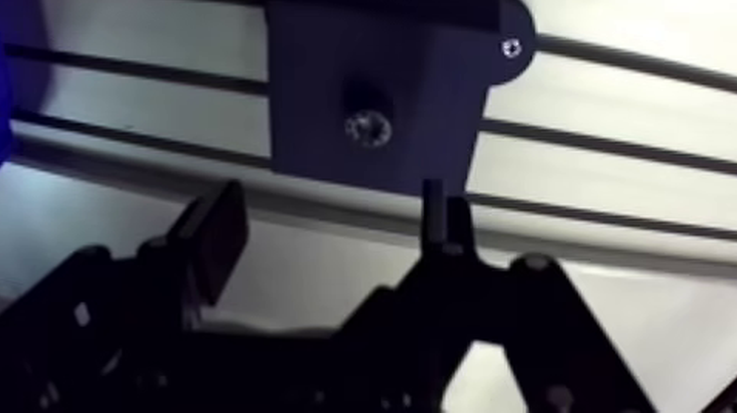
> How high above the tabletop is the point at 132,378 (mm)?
197
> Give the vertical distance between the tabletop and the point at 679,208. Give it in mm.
0
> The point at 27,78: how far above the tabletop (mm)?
0
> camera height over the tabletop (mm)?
231
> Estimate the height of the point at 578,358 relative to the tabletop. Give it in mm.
177
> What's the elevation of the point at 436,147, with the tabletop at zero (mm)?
69
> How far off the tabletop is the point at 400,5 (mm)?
61
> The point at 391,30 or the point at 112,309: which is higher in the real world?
point at 112,309
